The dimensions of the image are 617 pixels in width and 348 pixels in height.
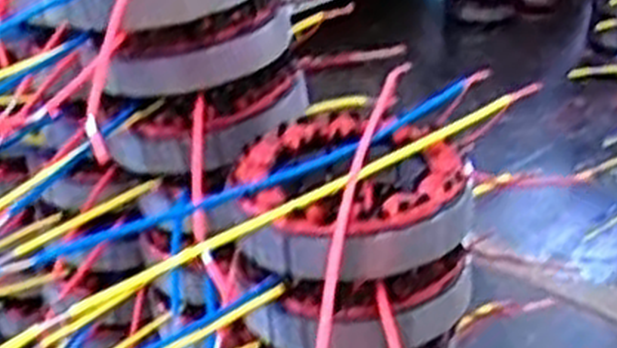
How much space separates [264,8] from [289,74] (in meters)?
0.03

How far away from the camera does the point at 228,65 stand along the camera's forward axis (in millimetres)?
417

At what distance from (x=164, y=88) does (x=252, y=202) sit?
86 millimetres

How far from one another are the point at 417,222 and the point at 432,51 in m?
0.91

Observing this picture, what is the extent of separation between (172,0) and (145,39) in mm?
23

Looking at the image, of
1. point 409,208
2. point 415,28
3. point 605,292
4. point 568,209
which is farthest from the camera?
point 415,28

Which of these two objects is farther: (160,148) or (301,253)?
(160,148)

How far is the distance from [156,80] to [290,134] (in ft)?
0.20

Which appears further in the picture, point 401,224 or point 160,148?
point 160,148

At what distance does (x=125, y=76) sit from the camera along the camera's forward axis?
416 millimetres

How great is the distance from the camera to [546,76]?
109.1cm

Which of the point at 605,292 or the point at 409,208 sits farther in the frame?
the point at 605,292

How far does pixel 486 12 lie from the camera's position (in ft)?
4.13

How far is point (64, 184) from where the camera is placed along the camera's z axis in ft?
1.74

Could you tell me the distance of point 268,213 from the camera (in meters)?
0.35

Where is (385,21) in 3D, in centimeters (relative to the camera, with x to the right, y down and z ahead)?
(8.7, -17.3, 117.3)

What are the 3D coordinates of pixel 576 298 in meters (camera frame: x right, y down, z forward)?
(0.183, 0.085, 0.698)

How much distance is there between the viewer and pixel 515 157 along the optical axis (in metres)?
0.91

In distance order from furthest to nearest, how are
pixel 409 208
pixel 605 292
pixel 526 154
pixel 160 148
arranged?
pixel 526 154
pixel 605 292
pixel 160 148
pixel 409 208

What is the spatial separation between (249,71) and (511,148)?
1.777 feet

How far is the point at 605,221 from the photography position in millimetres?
786

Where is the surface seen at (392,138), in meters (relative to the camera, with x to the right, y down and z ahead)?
(0.032, -0.014, 0.395)

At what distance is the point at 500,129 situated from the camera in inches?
38.91
